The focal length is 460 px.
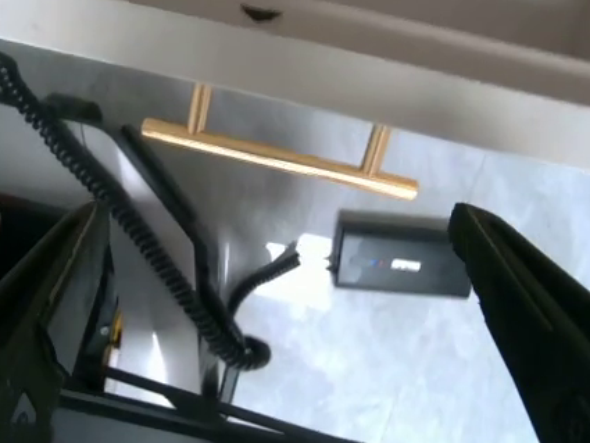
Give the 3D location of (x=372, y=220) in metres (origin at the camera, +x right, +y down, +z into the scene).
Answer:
(0.115, -0.003, 0.703)

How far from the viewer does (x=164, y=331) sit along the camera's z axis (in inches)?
18.84

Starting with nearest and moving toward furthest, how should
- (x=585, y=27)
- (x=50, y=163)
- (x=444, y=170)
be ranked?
(x=585, y=27), (x=50, y=163), (x=444, y=170)

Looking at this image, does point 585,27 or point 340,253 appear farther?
point 340,253

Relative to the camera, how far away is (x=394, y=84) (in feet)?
0.41

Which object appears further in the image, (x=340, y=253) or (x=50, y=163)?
(x=340, y=253)

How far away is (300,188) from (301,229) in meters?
0.07

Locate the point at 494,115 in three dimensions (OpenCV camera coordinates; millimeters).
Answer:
(54, -29, 129)

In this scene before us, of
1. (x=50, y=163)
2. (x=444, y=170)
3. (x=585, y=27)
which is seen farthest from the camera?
(x=444, y=170)

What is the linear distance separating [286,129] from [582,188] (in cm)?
43.2

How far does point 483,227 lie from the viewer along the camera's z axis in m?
0.11

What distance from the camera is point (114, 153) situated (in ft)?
1.38

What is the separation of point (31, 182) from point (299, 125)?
1.220 feet

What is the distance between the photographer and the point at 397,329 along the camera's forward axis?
76.7 centimetres

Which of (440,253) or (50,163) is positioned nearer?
(50,163)

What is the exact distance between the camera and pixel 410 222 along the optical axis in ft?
2.31

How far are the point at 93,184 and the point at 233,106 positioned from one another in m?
0.29

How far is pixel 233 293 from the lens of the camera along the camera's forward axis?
29.30 inches

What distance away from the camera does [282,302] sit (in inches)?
29.54

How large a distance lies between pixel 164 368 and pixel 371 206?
375 millimetres

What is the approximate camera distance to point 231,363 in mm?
497

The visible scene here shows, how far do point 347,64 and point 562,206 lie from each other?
687 mm

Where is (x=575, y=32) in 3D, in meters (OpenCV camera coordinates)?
(0.161, -0.109, 0.279)
